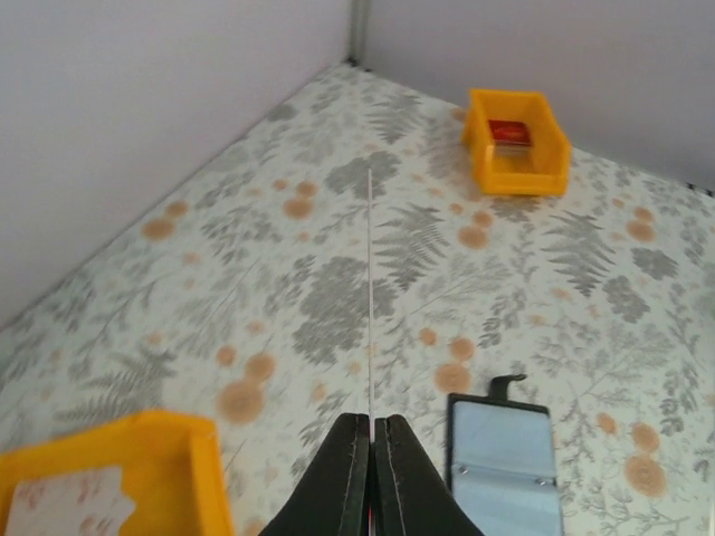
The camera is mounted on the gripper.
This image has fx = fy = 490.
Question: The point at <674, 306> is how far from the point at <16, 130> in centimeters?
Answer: roughly 74.6 centimetres

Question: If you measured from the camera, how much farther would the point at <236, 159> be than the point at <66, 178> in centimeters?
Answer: roughly 20.8 centimetres

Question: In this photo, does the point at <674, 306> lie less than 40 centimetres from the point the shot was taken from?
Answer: no

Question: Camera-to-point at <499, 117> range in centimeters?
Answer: roughly 76.9 centimetres

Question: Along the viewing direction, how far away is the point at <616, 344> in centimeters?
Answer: roughly 55.7 centimetres

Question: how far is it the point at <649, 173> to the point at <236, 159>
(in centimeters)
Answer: roughly 65.3 centimetres

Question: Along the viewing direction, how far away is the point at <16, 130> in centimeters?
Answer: roughly 43.6 centimetres

